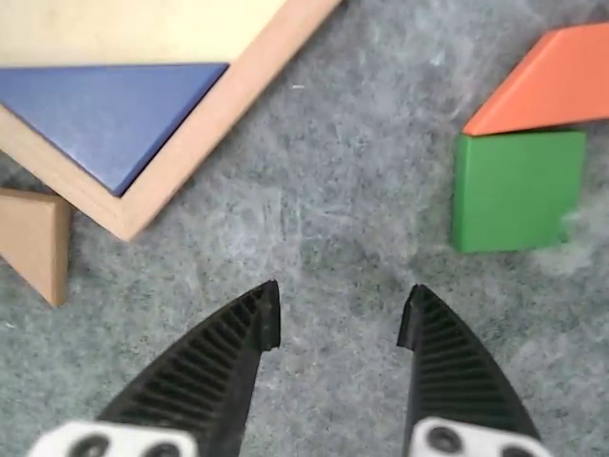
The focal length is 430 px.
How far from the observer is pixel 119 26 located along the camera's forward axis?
0.381 ft

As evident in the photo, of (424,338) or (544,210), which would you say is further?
(544,210)

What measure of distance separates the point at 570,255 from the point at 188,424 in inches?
5.11

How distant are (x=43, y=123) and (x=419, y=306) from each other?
11.3 cm

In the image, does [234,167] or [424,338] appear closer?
[424,338]

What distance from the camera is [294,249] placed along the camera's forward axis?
0.455ft

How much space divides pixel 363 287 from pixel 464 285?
0.035 meters

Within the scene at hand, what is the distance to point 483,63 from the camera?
124 mm

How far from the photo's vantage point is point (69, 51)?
117mm

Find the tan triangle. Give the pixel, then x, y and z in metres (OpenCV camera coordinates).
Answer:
[39, 238], at (-0.081, 0.003, 0.128)

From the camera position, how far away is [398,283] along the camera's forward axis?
0.143 m

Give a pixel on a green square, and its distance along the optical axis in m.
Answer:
(516, 189), 0.127 m

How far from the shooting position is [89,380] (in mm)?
149

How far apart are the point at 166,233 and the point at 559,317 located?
13.6 cm

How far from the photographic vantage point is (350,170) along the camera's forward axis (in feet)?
0.434

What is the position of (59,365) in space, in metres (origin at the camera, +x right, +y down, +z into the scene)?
(-0.087, 0.046, 0.147)

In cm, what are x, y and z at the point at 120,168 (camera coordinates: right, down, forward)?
(-5.4, -1.7, 11.9)

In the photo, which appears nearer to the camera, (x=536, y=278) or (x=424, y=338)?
(x=424, y=338)

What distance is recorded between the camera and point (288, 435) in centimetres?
15.9
